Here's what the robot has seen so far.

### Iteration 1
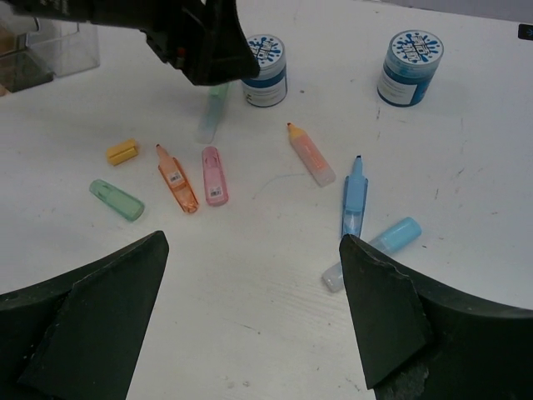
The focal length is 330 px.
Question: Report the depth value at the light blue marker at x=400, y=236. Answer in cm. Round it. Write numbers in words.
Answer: thirty-five centimetres

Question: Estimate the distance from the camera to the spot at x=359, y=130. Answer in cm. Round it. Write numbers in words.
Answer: forty-three centimetres

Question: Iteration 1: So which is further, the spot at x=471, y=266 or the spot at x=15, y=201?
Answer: the spot at x=15, y=201

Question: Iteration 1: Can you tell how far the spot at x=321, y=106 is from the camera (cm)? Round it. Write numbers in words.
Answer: forty-five centimetres


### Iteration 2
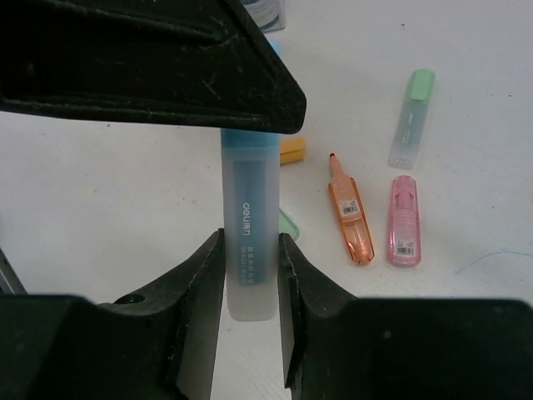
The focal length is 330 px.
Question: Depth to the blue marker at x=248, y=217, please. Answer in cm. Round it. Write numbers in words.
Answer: thirteen centimetres


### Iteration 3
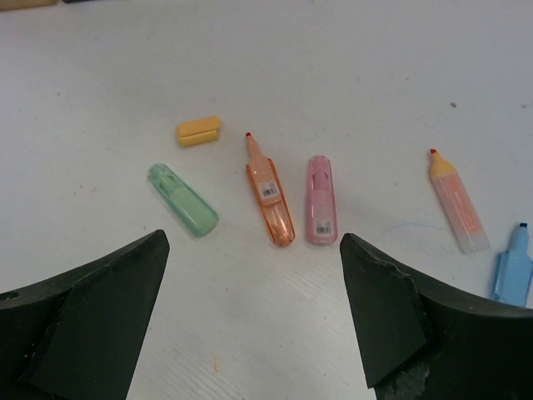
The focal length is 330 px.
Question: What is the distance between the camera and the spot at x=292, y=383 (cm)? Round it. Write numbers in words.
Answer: twenty-six centimetres

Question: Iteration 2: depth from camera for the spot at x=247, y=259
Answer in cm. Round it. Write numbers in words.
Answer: fourteen centimetres

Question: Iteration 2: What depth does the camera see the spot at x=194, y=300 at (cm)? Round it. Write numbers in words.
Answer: eight centimetres

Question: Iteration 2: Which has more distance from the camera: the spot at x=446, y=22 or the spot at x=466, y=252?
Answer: the spot at x=446, y=22

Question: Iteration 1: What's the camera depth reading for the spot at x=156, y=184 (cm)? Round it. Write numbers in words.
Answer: forty-three centimetres

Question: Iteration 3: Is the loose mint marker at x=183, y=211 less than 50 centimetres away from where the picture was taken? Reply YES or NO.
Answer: YES

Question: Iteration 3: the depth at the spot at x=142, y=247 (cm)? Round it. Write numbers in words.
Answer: twelve centimetres

